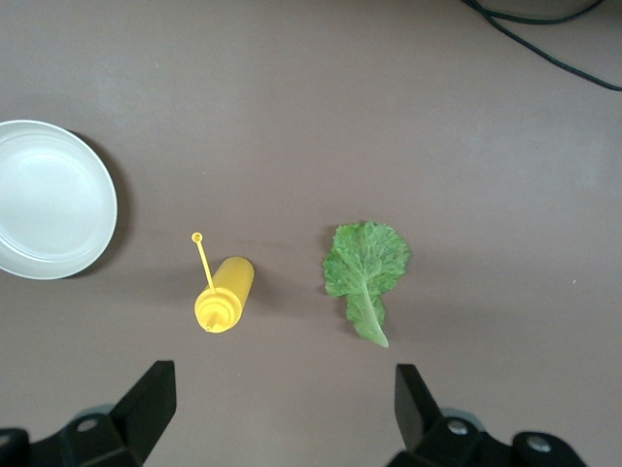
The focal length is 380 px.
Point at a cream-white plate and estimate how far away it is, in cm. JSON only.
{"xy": [56, 189], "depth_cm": 48.2}
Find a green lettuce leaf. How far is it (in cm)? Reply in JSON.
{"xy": [365, 260], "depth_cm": 50.6}
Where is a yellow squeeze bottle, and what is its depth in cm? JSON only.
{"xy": [219, 305], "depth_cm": 36.9}
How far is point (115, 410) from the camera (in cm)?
11.5
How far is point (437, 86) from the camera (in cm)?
48.9
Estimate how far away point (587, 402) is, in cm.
58.7
